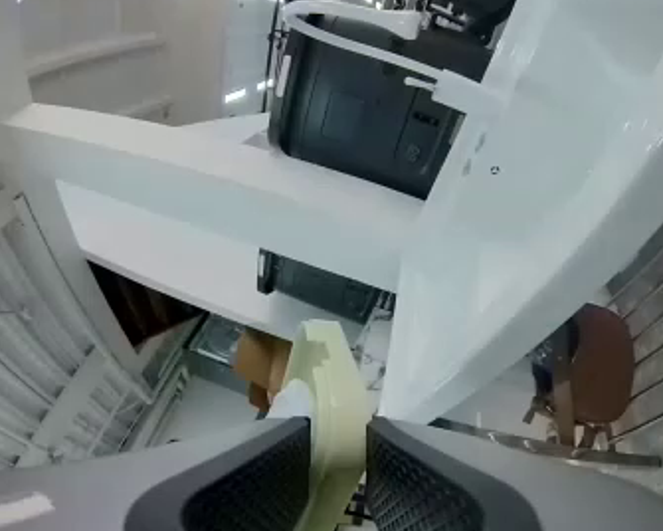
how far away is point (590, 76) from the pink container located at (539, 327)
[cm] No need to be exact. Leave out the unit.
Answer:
Pink container not found.
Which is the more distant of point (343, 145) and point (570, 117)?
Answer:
point (343, 145)
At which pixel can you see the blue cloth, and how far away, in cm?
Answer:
Not in this picture.
